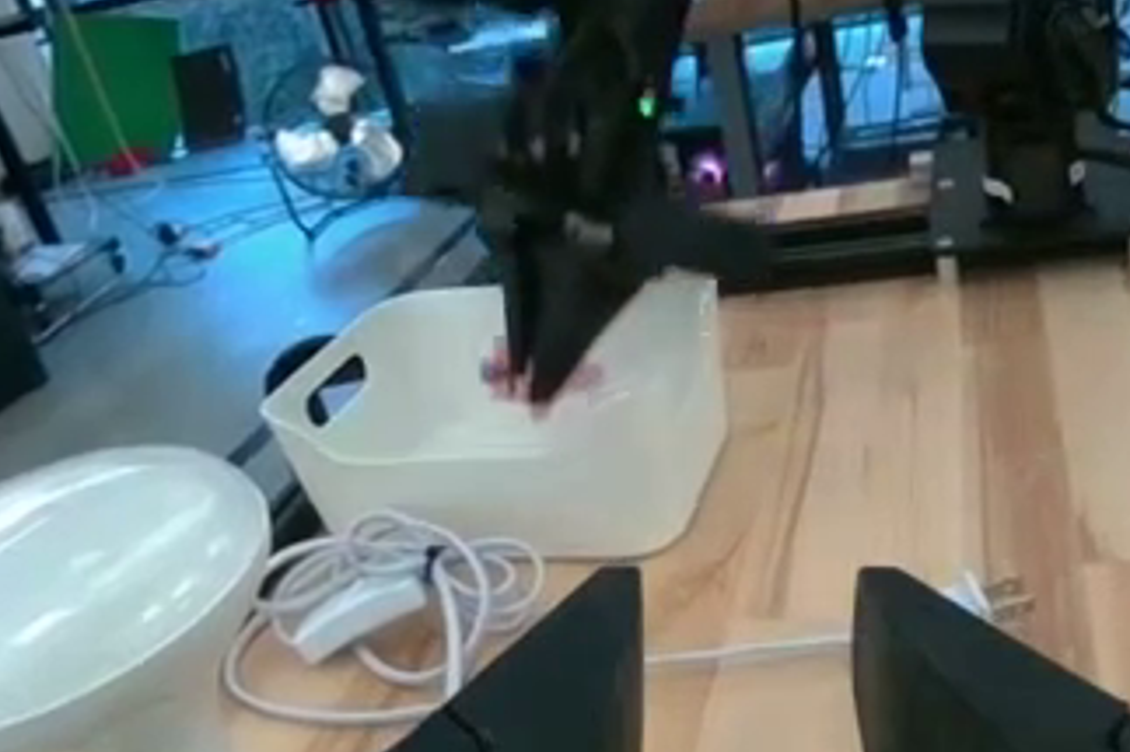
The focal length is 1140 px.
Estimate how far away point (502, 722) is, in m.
0.073
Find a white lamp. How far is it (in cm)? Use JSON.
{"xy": [26, 638], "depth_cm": 21.7}
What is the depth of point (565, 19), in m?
0.461
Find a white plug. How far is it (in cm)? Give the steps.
Location: (383, 599)
Opposite edges: (296, 642), (417, 579)
Size in pixels = sqrt((417 - 296)**2 + (642 - 579)**2) = 136 px
Actual size ~ 5.7 cm
Distance = focal length * actual size / size in pixels = 1140 * 5.7 / 136 = 47.8 cm
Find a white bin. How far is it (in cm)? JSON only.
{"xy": [578, 480], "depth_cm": 46.8}
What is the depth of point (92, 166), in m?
4.426
